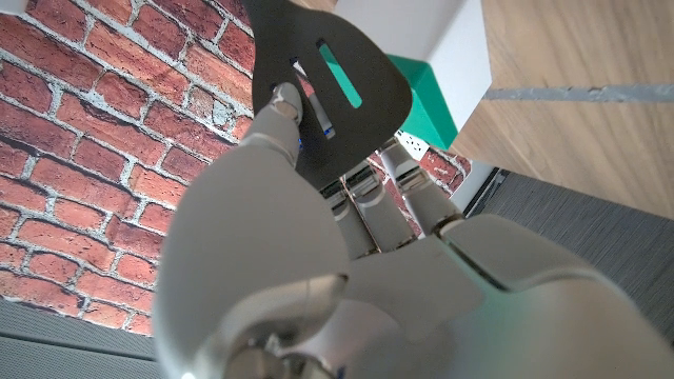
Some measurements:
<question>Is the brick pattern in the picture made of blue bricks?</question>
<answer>No, the bricks are red.</answer>
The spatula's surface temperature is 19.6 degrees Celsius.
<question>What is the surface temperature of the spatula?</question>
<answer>The spatula's surface temperature is 19.6 degrees Celsius.</answer>
<question>How much depth separates the point @ (448, 33) from the spot at pixel (112, 258)?</question>
<answer>385 millimetres</answer>
<question>How far is the spot at pixel (64, 276) from the spot at pixel (90, 170)?</question>
<answer>262 millimetres</answer>
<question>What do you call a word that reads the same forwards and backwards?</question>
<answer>A palindrome</answer>
<question>Find the distance between the spot at pixel (64, 276) and the camera.</question>
<answer>562 millimetres</answer>
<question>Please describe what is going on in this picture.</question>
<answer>A pale robotic hand is holding a dark slotted spatula, with a red brick pattern and a wooden surface behind it.</answer>
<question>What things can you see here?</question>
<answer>Robot hand, slotted spatula, green and white object, brick-patterned surface, wooden surface</answer>
